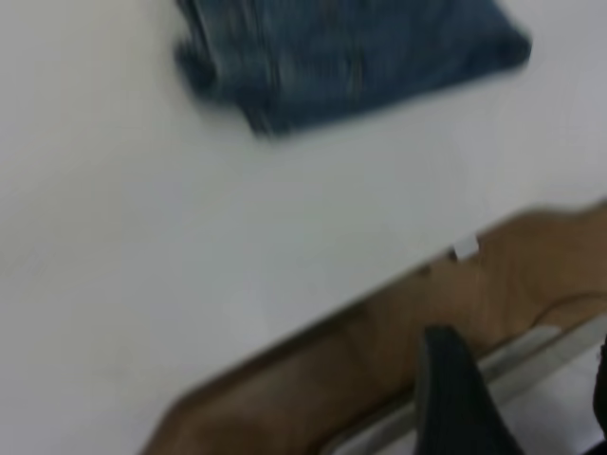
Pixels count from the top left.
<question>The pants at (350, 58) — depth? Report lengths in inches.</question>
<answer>18.9</answer>
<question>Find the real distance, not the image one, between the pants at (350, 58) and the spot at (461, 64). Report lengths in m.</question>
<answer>0.106</answer>
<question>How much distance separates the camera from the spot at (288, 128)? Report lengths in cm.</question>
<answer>48.8</answer>
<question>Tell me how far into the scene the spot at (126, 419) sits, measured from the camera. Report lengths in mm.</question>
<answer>398</answer>
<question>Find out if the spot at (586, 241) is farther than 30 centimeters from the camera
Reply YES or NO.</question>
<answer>YES.</answer>
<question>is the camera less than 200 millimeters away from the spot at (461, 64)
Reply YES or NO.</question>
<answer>NO.</answer>
